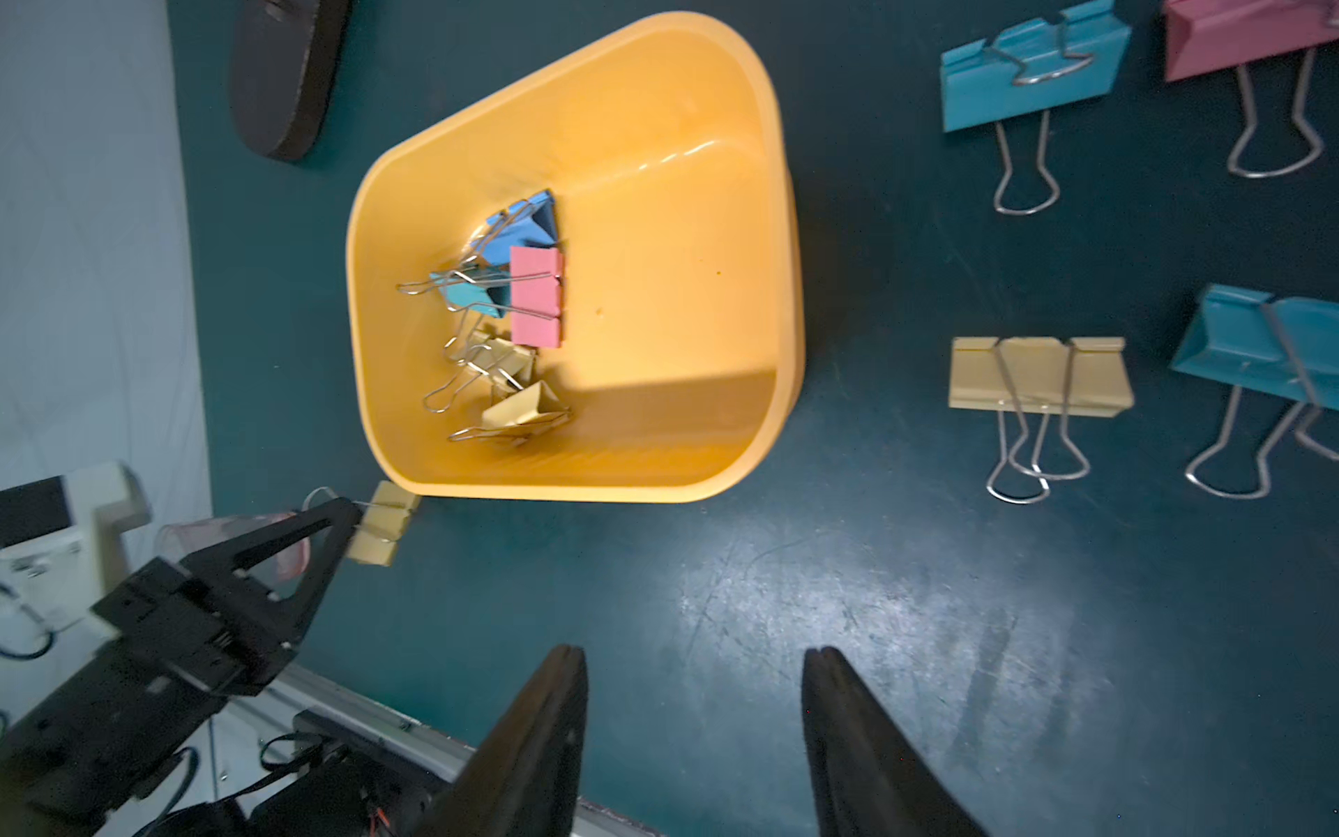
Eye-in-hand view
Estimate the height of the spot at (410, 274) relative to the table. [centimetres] 4.0
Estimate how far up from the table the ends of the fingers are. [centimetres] 13.5
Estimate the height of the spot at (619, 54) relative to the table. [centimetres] 6.5
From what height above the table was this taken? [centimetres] 21.9
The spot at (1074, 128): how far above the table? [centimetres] 0.0
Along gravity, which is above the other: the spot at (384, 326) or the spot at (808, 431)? spot at (384, 326)
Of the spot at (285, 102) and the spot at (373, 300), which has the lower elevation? spot at (285, 102)
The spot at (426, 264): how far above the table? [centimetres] 3.1
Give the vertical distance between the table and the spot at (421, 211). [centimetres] 3.8
